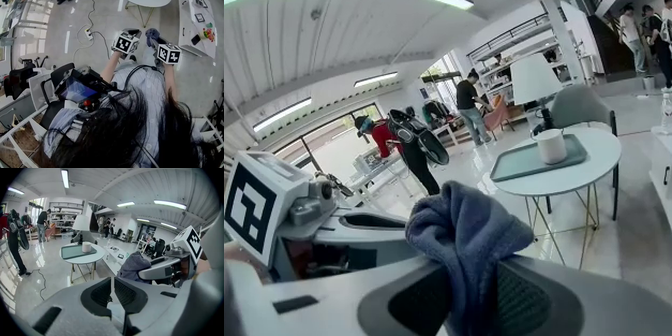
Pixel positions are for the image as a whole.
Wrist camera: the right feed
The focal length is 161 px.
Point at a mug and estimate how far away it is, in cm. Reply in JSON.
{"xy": [552, 144], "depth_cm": 45.4}
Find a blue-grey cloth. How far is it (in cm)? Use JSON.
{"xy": [463, 244], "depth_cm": 9.3}
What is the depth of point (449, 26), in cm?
296.3
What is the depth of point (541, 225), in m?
1.076
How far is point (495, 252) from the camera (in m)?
0.092
